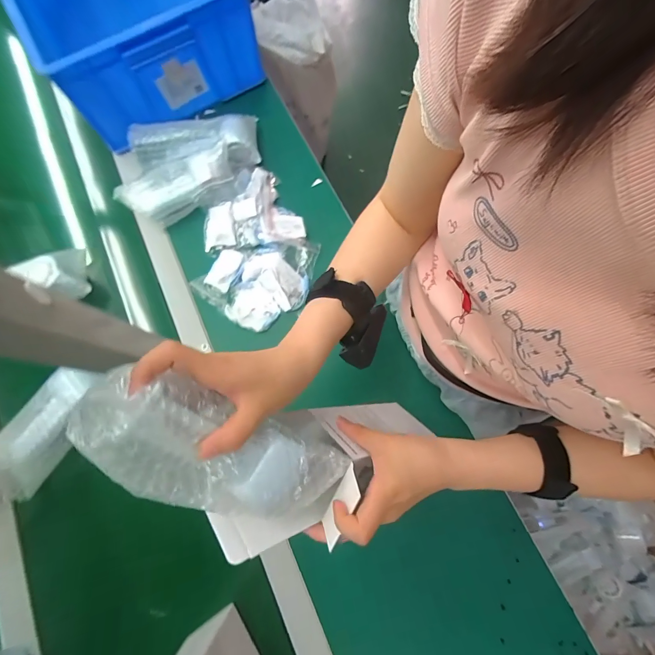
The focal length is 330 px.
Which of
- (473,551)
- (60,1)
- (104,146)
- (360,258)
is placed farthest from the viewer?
(60,1)

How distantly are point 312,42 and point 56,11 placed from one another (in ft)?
1.868

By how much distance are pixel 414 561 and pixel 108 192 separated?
2.751ft

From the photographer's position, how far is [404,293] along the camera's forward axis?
0.410 meters

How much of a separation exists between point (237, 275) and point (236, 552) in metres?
0.396

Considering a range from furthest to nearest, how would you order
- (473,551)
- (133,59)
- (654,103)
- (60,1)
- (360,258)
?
1. (60,1)
2. (133,59)
3. (473,551)
4. (360,258)
5. (654,103)

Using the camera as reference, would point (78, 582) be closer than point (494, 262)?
No

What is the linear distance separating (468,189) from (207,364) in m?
0.201

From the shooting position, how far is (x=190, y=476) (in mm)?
215

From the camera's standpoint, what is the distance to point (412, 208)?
317mm

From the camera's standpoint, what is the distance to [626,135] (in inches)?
4.95

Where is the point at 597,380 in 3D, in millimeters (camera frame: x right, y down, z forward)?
(148, 29, 183)

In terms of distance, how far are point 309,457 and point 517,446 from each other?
0.191m

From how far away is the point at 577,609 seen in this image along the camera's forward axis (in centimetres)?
86.5

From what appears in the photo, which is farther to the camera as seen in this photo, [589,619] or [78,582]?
[589,619]

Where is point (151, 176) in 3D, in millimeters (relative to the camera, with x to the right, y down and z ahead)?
(-294, -251, 555)

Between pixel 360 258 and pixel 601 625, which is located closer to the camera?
pixel 360 258

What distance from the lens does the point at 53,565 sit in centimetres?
52.3

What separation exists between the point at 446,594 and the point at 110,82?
35.60 inches

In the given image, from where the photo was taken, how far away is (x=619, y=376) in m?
0.173

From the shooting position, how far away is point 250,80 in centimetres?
65.2

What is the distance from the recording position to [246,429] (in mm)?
232

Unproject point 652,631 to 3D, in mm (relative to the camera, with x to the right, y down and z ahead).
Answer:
(840, 786, 861)
